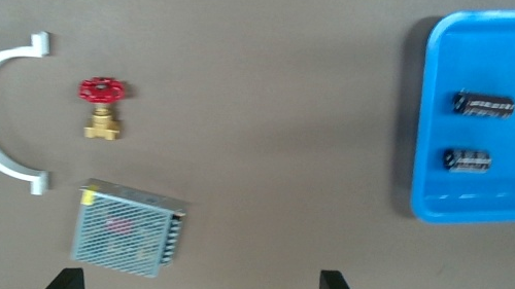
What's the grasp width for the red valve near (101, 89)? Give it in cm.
4.9 cm

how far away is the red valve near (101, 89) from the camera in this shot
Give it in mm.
455 mm

